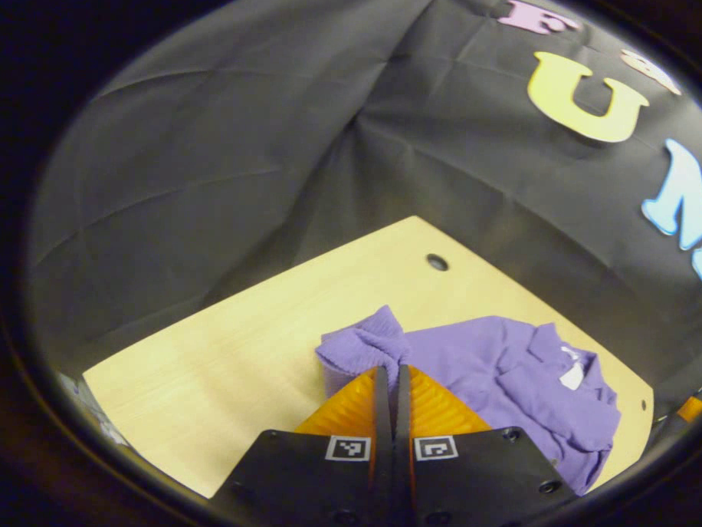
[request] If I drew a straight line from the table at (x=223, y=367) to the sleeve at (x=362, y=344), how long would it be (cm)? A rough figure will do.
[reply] 17 cm or so.
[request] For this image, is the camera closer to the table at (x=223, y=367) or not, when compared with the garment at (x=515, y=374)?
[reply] yes
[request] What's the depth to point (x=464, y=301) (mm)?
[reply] About 408 mm from the camera.
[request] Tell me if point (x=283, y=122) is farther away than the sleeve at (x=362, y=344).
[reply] yes
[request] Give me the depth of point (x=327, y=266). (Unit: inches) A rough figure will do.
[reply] Roughly 16 in from the viewpoint.
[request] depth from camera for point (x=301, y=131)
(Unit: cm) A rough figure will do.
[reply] About 70 cm from the camera.
